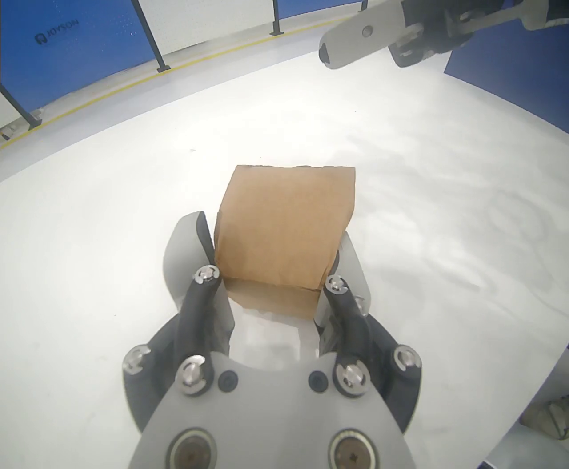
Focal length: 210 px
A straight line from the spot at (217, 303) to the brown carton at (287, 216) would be 57 mm long.
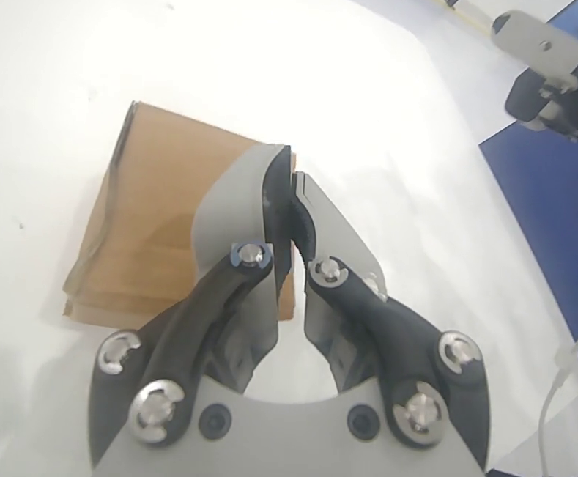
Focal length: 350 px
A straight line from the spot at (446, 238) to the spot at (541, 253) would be 214 mm long.
